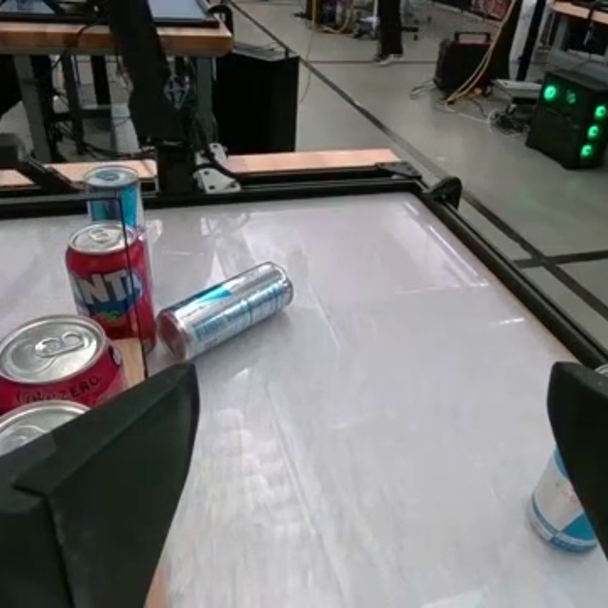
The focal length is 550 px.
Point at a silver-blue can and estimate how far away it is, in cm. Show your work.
Pixel: (233, 304)
Edges: (165, 340), (287, 279)
Size in pixels = √((287 − 165)² + (340 − 279)²) = 136 px
Physical size ≈ 13.7 cm
Distance from the camera = focal length × physical size ÷ size in pixels = 550 × 13.7 ÷ 136 = 55.4 cm
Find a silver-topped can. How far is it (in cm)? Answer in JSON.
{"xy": [27, 423], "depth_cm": 23.8}
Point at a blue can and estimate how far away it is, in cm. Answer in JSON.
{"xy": [114, 179], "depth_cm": 52.2}
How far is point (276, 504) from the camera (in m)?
0.40
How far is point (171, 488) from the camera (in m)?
0.09
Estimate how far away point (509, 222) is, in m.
2.96
